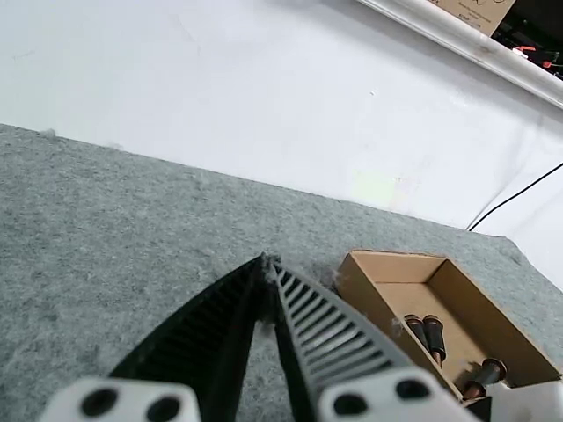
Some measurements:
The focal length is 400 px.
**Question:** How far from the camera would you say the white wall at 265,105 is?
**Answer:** About 18.5 in

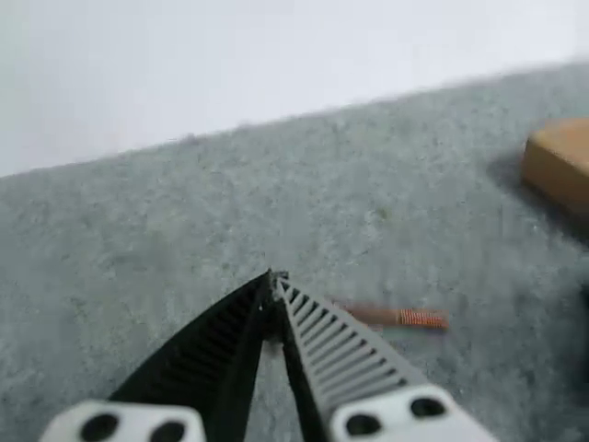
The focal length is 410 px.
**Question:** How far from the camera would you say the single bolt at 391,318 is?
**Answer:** About 10.0 in

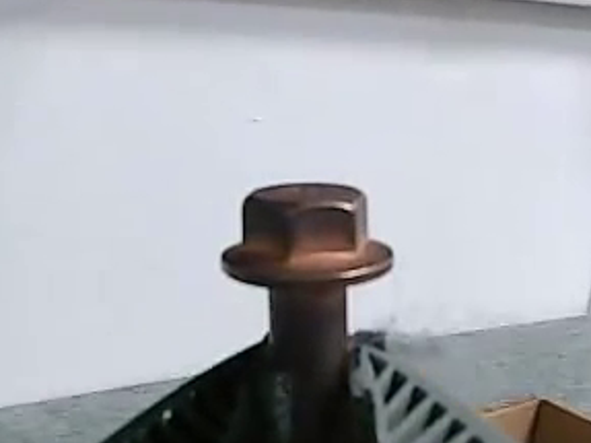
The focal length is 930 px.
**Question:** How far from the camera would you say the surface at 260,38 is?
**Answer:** About 21.3 in

